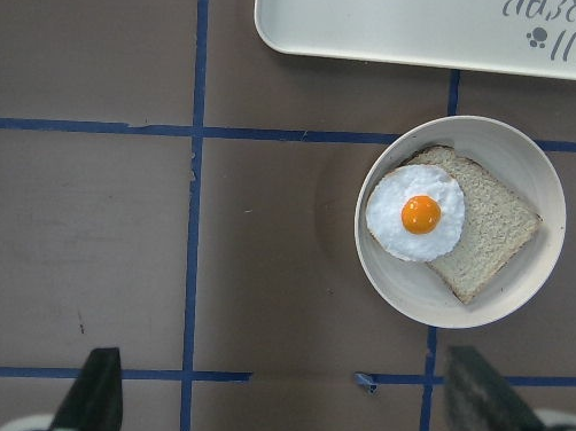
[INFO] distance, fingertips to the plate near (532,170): 43.1 cm.
